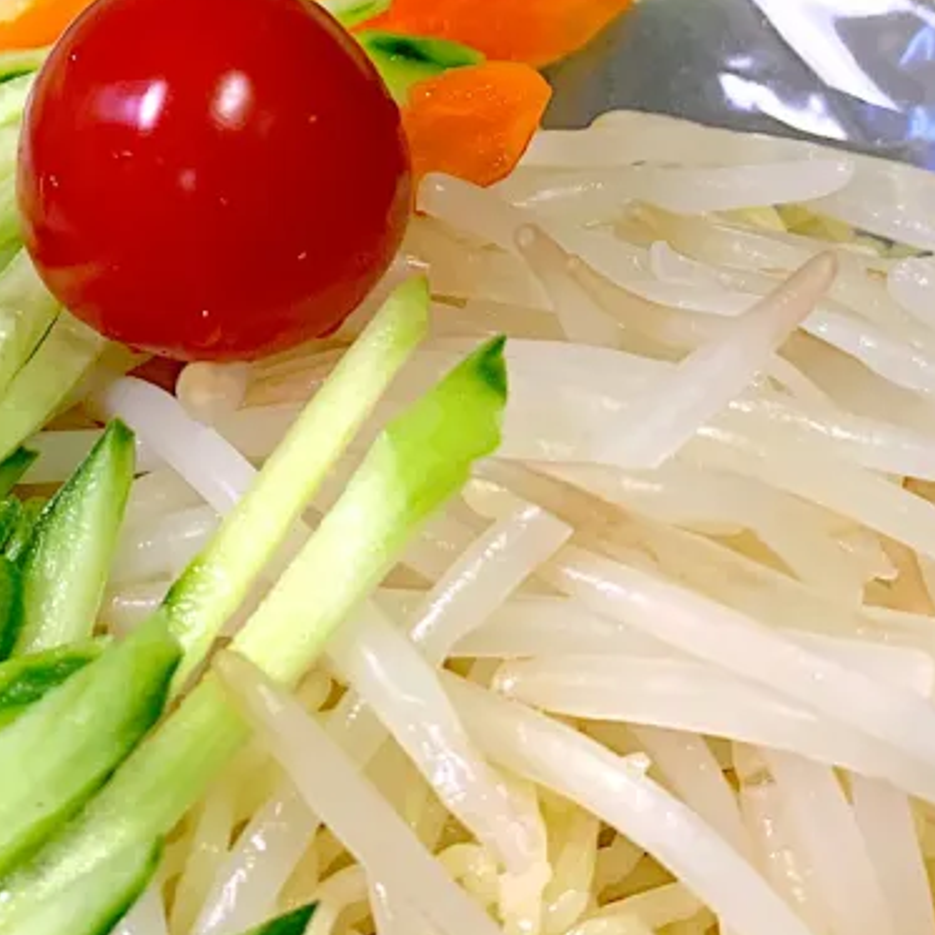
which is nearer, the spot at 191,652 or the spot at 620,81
The spot at 191,652

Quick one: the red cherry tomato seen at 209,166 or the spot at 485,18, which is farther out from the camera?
The spot at 485,18

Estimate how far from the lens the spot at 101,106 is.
About 0.189 metres

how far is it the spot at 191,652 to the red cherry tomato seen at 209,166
About 0.031 metres

